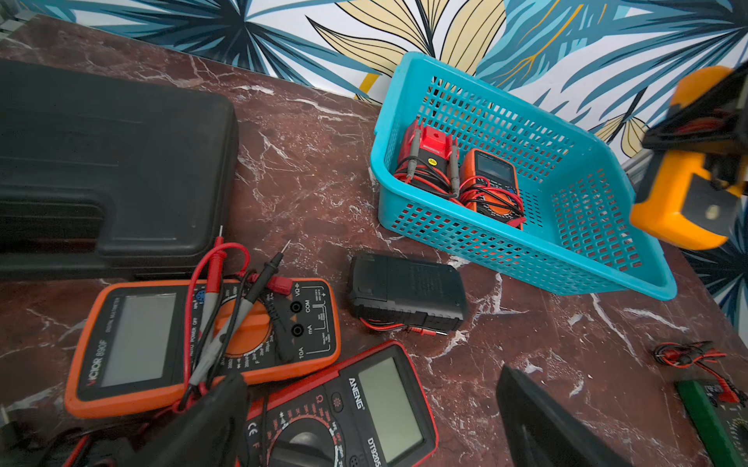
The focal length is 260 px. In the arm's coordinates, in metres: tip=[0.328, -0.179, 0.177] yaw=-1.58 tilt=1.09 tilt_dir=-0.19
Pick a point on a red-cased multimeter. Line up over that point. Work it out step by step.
Red-cased multimeter: pixel (354, 415)
Spot straight below the gripper: (317, 401)
Error right in the picture ≈ 0.030 m
Error up in the picture ≈ -0.008 m
Picture right, in the arm's axes = (cos(yaw), sin(yaw)) = (cos(-1.58), sin(-1.58)) = (-0.009, -1.000)
Picture up, in the arm's axes = (-sin(yaw), cos(yaw)) = (1.000, -0.009)
Move = error right × picture right + error up × picture up = 0.030 × (-0.009, -1.000) + (-0.008) × (1.000, -0.009) = (-0.008, -0.030) m
New position = tip + move = (0.328, -0.179) + (-0.008, -0.030) = (0.320, -0.209) m
Length of the move = √((-0.008)² + (-0.030)²) = 0.031 m
Already lined up (within 0.02 m)? 0.031 ≥ 0.02, so no
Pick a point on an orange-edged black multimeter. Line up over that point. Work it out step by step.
Orange-edged black multimeter: pixel (126, 376)
Spot straight below the gripper: (317, 401)
Error right in the picture ≈ -0.123 m
Error up in the picture ≈ 0.010 m
Picture right, in the arm's axes = (cos(yaw), sin(yaw)) = (cos(-1.58), sin(-1.58)) = (-0.009, -1.000)
Picture up, in the arm's axes = (-sin(yaw), cos(yaw)) = (1.000, -0.009)
Move = error right × picture right + error up × picture up = -0.123 × (-0.009, -1.000) + 0.010 × (1.000, -0.009) = (0.011, 0.123) m
New position = tip + move = (0.328, -0.179) + (0.011, 0.123) = (0.339, -0.056) m
Length of the move = √(0.011² + 0.123²) = 0.123 m
Already lined up (within 0.02 m)? 0.123 ≥ 0.02, so no
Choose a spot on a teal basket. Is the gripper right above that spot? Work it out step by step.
Teal basket: pixel (577, 260)
Spot straight below the gripper: (317, 401)
Error right in the picture ≈ 0.226 m
Error up in the picture ≈ 0.110 m
Picture right, in the arm's axes = (cos(yaw), sin(yaw)) = (cos(-1.58), sin(-1.58)) = (-0.009, -1.000)
Picture up, in the arm's axes = (-sin(yaw), cos(yaw)) = (1.000, -0.009)
Move = error right × picture right + error up × picture up = 0.226 × (-0.009, -1.000) + 0.110 × (1.000, -0.009) = (0.108, -0.227) m
New position = tip + move = (0.328, -0.179) + (0.108, -0.227) = (0.436, -0.406) m
Length of the move = √(0.108² + (-0.227)²) = 0.251 m
Lined up (within 0.02 m)? 0.251 ≥ 0.02, so no
